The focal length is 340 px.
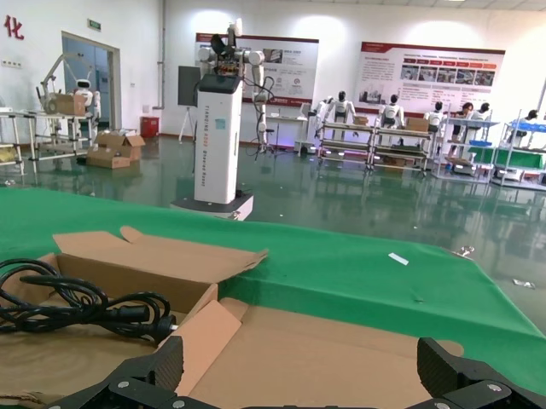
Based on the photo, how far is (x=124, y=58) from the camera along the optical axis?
5.814m

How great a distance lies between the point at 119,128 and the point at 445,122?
19.003 ft

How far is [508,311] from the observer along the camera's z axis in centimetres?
50.6

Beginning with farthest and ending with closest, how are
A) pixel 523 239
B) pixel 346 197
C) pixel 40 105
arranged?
pixel 40 105
pixel 346 197
pixel 523 239

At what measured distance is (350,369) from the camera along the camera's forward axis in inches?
13.99

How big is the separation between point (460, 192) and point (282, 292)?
5079mm

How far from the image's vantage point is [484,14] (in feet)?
18.477

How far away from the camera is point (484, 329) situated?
45.1cm

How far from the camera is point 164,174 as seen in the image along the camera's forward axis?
14.611ft

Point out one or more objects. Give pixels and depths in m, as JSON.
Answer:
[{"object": "coil", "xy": [78, 305], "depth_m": 0.388}]

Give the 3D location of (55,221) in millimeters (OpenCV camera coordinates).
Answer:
(-469, 31, 707)

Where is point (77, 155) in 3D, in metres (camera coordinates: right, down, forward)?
(-2.912, -0.753, 4.885)

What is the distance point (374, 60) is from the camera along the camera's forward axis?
5.998m

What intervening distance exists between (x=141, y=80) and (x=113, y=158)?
2.271 m

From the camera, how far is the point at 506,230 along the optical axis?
3.476 m

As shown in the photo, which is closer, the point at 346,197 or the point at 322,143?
the point at 346,197

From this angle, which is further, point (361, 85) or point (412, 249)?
point (361, 85)

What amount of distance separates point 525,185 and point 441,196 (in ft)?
6.811
